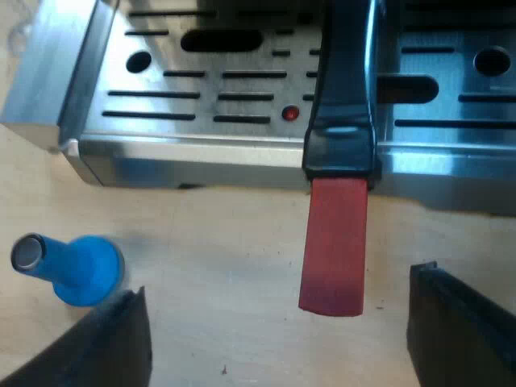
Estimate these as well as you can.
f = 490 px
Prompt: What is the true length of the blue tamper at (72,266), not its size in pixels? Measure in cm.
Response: 7.5 cm

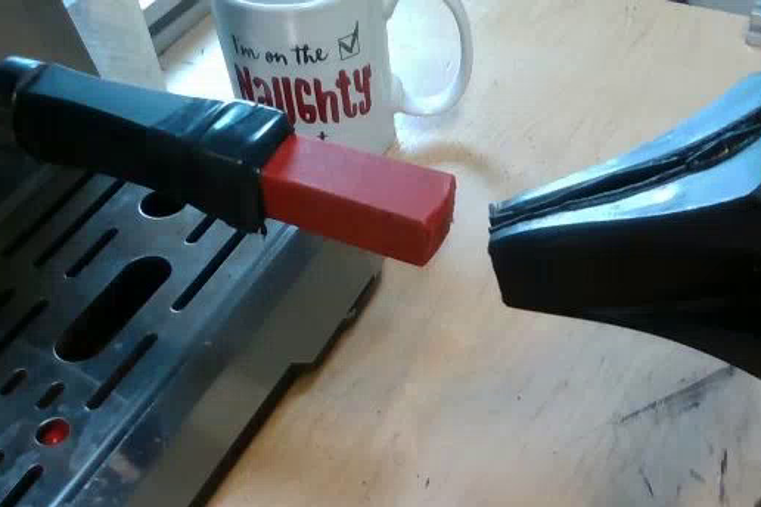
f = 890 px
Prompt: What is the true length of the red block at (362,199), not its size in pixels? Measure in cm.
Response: 4.8 cm

